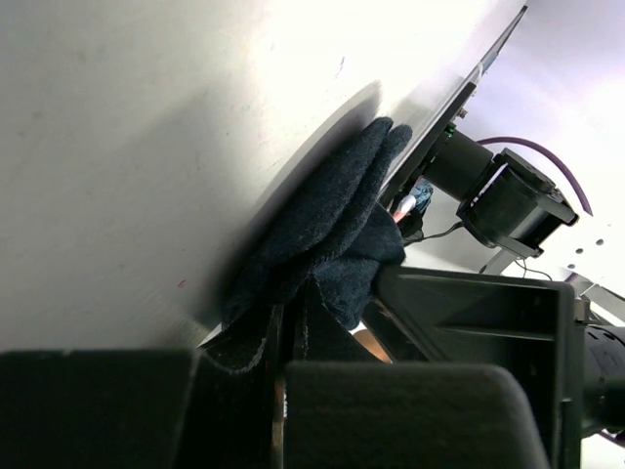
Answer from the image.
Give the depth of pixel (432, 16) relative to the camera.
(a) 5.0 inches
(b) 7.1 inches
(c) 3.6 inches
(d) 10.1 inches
(a)
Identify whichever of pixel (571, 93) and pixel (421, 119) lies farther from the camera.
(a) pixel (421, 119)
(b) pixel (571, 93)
(b)
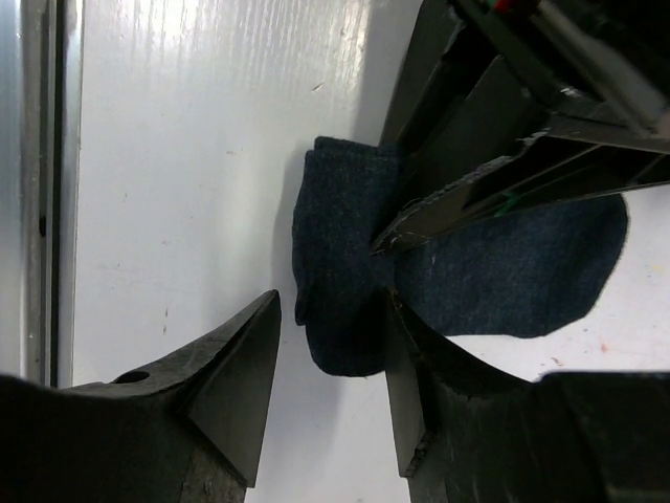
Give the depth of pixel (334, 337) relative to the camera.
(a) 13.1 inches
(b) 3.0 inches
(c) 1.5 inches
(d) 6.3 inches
(d)
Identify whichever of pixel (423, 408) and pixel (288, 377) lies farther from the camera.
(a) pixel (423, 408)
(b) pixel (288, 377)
(b)
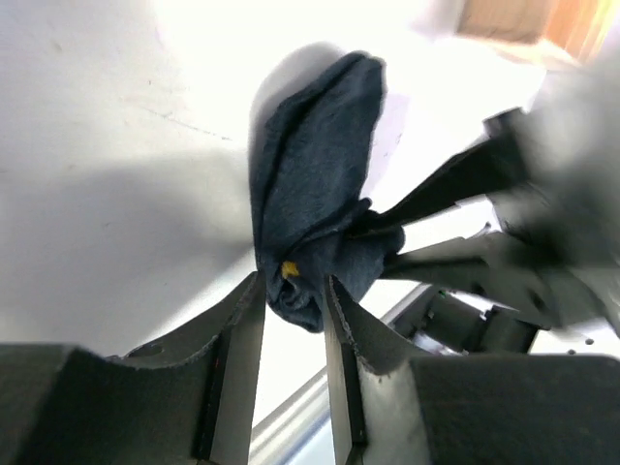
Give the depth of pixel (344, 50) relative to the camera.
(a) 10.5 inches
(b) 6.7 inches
(b)
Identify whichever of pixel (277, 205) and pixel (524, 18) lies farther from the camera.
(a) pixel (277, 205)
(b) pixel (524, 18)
(b)
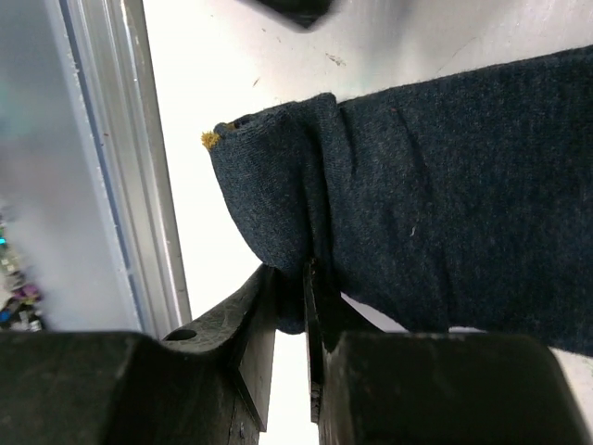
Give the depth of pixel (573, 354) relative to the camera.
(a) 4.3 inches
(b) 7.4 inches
(a)
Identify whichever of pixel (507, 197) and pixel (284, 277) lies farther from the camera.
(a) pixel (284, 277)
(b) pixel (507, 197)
(a)
